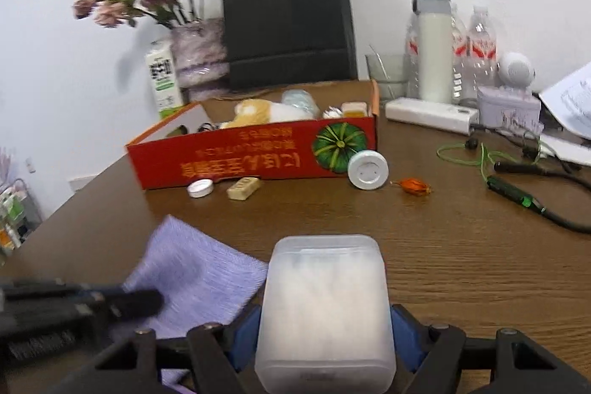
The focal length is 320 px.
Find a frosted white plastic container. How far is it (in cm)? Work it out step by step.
Location: (324, 312)
Edges: (261, 315), (390, 315)
Span in the image = 390 - 261 = 129 px
Actual span ≈ 4.8 cm
Distance from the camera = focal length × actual span / span in the image = 320 × 4.8 / 129 = 11.9 cm
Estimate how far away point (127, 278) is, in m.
0.25
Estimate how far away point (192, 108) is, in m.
0.51
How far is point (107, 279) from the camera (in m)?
0.25
